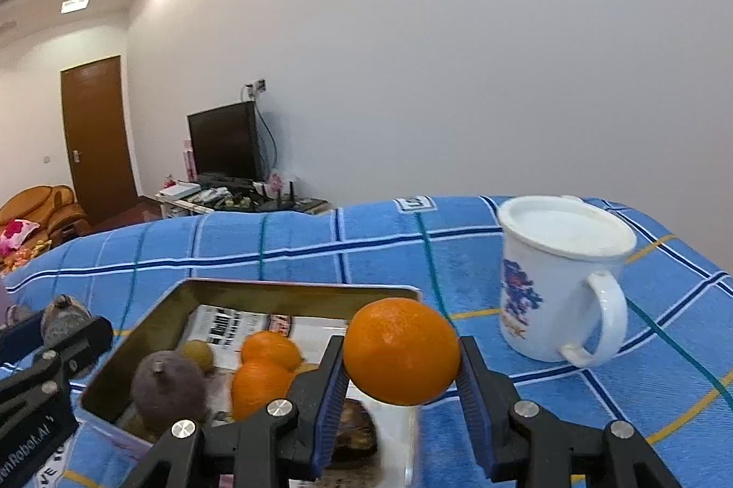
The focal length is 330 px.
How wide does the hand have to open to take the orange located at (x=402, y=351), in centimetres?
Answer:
3.8 cm
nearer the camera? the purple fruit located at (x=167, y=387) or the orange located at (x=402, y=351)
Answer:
the orange
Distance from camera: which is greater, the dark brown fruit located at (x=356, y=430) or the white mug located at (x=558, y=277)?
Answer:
the white mug
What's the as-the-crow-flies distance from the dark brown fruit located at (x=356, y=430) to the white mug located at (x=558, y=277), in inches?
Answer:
5.5 in
